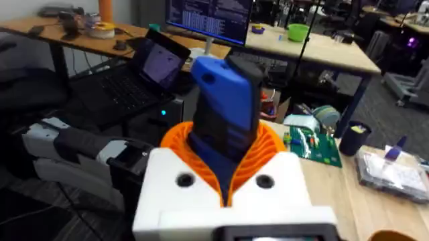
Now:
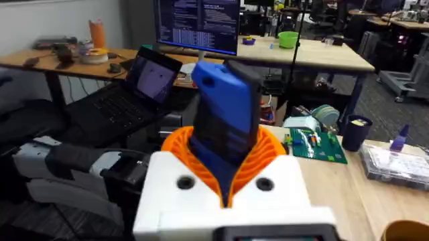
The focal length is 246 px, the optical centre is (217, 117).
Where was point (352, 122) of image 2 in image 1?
[352, 128]
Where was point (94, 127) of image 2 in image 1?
[97, 106]
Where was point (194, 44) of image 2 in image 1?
[203, 29]
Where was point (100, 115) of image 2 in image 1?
[105, 95]
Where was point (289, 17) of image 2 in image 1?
[301, 9]
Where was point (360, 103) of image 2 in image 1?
[361, 103]
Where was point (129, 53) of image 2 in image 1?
[136, 31]
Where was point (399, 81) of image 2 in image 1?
[403, 85]
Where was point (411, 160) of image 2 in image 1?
[404, 171]
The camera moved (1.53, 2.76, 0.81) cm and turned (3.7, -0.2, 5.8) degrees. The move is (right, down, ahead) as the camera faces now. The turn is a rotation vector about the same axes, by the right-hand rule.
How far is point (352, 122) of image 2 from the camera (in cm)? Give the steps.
In image 1: (352, 128)
Lens distortion: small
With the camera's turn undone = (352, 128) rotated by (-3.7, 0.2, -5.8) degrees = (355, 130)
Parallax in y = 130 - 122 = 8 px, too small to triangulate
Depth by eye: about 86.5 cm
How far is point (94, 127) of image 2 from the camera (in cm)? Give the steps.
In image 1: (97, 106)
Lens distortion: small
With the camera's turn undone = (97, 106) rotated by (-3.7, 0.2, -5.8) degrees = (98, 134)
Parallax in y = 134 - 127 = 7 px, too small to triangulate
Depth by eye: about 88.0 cm
